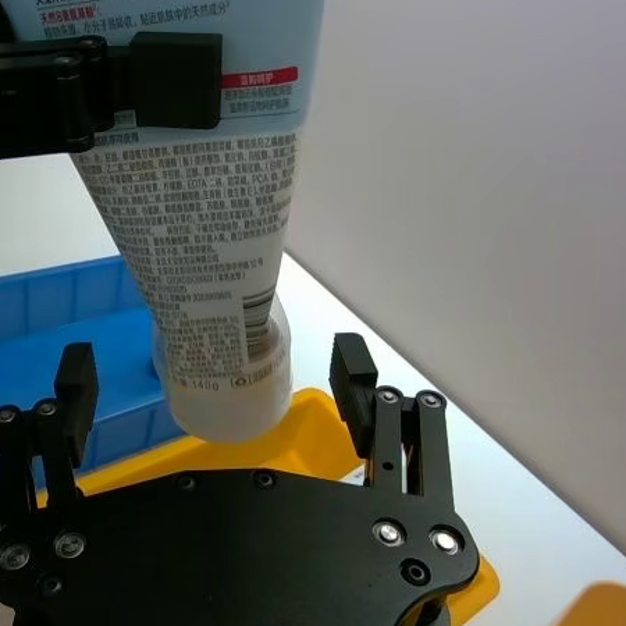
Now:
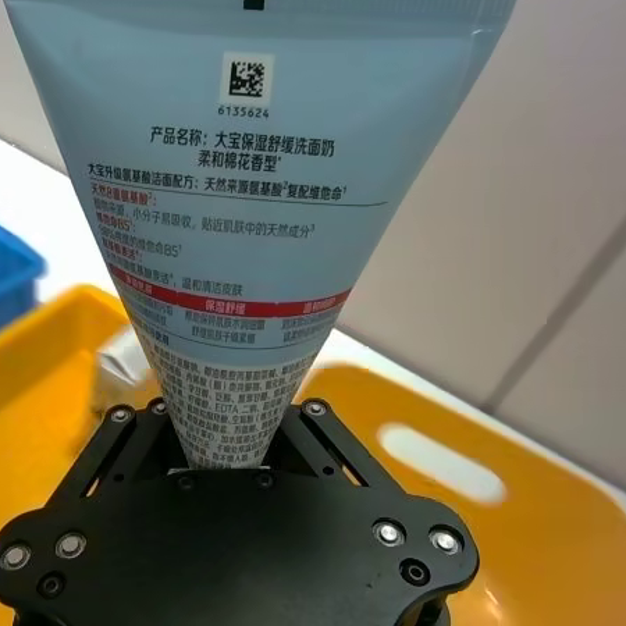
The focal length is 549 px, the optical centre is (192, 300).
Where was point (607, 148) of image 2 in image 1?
out of view
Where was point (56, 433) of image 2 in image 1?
hidden
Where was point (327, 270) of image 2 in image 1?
moved
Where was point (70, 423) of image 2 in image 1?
hidden
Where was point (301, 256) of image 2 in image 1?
moved
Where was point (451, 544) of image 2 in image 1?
on the gripper
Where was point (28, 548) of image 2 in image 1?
on the gripper
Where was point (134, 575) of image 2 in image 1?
on the gripper
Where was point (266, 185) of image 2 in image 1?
moved
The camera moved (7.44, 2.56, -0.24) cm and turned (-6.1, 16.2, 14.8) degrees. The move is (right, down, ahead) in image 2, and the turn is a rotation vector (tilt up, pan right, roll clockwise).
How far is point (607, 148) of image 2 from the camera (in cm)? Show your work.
In image 1: out of view, so can't triangulate
Depth by eye ≈ 35.1 cm
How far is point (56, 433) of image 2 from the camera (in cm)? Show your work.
In image 1: hidden, so can't triangulate
Depth by eye ≈ 42.1 cm
